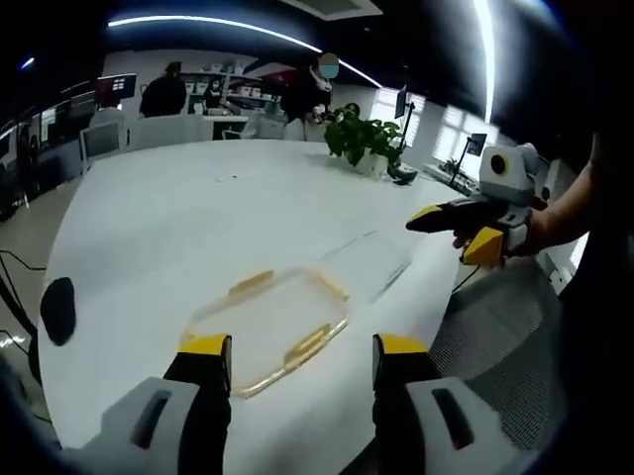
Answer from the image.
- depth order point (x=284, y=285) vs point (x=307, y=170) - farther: point (x=307, y=170)
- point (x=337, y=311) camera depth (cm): 24.9
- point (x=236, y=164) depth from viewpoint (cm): 64.6
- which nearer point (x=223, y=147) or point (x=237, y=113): point (x=223, y=147)
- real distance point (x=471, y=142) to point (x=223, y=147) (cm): 319.0
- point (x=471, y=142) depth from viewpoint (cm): 215.4
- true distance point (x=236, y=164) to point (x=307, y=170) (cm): 25.8
